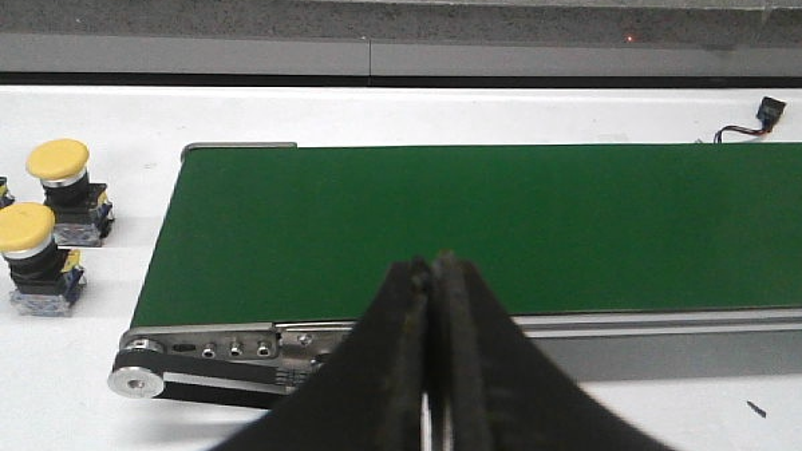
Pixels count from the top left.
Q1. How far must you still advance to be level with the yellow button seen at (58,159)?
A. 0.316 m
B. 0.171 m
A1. A. 0.316 m

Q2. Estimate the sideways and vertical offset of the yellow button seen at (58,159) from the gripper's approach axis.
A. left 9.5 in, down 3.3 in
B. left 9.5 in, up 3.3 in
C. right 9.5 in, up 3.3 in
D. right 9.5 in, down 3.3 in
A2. A. left 9.5 in, down 3.3 in

